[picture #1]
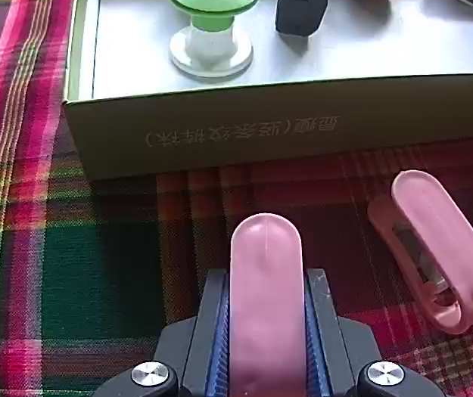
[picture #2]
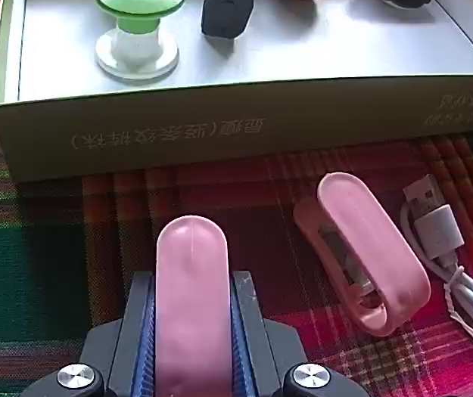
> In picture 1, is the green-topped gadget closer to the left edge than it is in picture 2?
no
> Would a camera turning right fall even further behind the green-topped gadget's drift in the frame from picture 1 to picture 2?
yes
